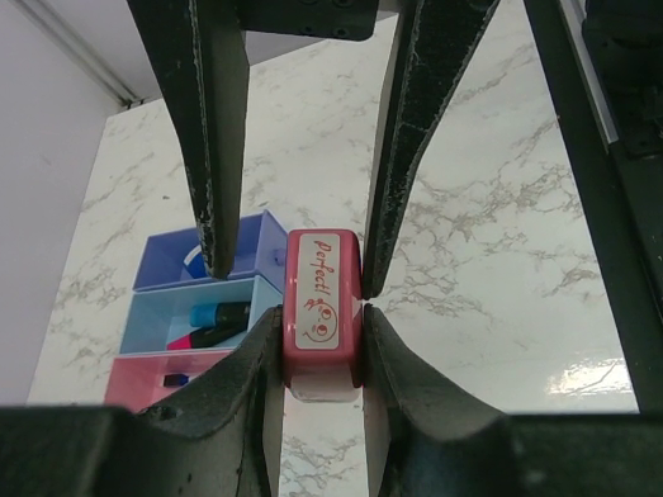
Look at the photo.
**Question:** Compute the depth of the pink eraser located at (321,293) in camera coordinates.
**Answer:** 11.8 centimeters

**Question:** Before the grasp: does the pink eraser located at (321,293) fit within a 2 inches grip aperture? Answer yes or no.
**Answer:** Yes

